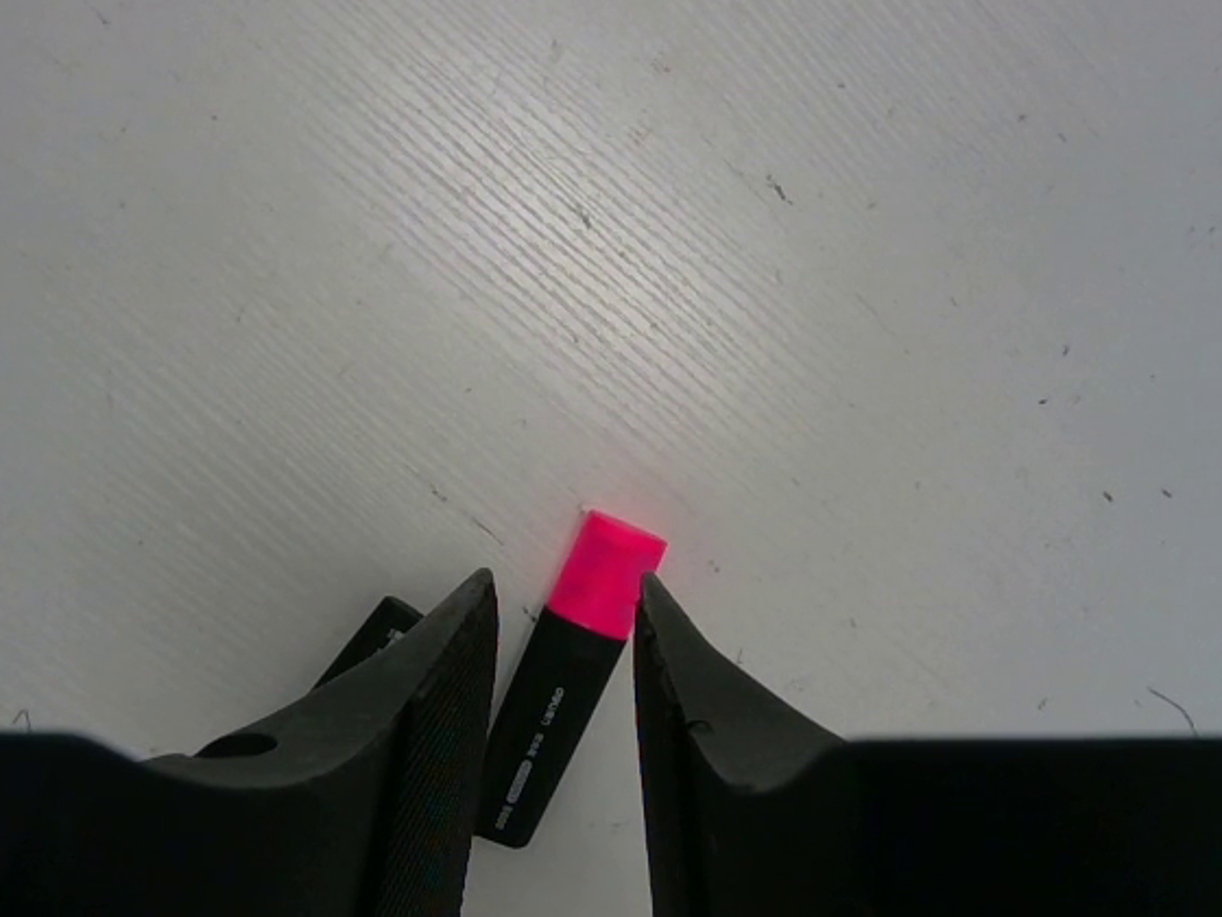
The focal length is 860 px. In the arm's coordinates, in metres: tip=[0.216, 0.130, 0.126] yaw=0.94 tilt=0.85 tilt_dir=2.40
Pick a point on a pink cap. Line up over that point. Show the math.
Pink cap: pixel (612, 557)
Where the gripper would land: (535, 531)
Gap right in the picture ≈ 0.023 m
Gap up in the picture ≈ -0.007 m
Picture right, in the arm's axes = (cos(yaw), sin(yaw)) = (cos(0.94), sin(0.94)) = (0.590, 0.808)
Picture up, in the arm's axes = (-sin(yaw), cos(yaw)) = (-0.808, 0.590)
Move = gap right × picture right + gap up × picture up = 0.023 × (0.590, 0.808) + (-0.007) × (-0.808, 0.590) = (0.019, 0.014) m
Target = tip + move = (0.216, 0.130) + (0.019, 0.014) = (0.235, 0.144) m
Length of the move = √(0.019² + 0.014²) = 0.024 m
Lined up to begin with (within 0.02 m)? 0.024 ≥ 0.02, so no
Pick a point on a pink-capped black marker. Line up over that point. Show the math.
Pink-capped black marker: pixel (583, 629)
Where the gripper would land: (535, 531)
Gap right in the picture ≈ 0.013 m
Gap up in the picture ≈ -0.029 m
Picture right, in the arm's axes = (cos(yaw), sin(yaw)) = (cos(0.94), sin(0.94)) = (0.590, 0.808)
Picture up, in the arm's axes = (-sin(yaw), cos(yaw)) = (-0.808, 0.590)
Move = gap right × picture right + gap up × picture up = 0.013 × (0.590, 0.808) + (-0.029) × (-0.808, 0.590) = (0.031, -0.007) m
Target = tip + move = (0.216, 0.130) + (0.031, -0.007) = (0.247, 0.123) m
Length of the move = √(0.031² + (-0.007)²) = 0.032 m
Lined up to begin with (within 0.02 m)? 0.032 ≥ 0.02, so no
